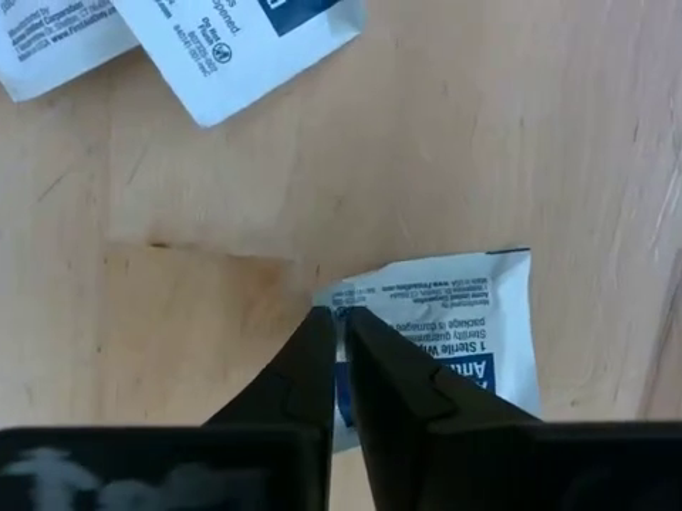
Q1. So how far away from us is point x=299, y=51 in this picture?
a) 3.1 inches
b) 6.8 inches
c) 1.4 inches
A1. a)

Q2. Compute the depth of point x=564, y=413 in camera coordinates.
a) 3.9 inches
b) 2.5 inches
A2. a)

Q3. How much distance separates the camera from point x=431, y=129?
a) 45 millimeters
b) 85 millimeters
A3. b)

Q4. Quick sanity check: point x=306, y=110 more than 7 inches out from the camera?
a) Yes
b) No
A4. b)

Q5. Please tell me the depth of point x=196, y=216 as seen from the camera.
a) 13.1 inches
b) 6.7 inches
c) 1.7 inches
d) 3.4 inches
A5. d)

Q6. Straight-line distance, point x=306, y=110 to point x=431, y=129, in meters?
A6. 0.023 meters.

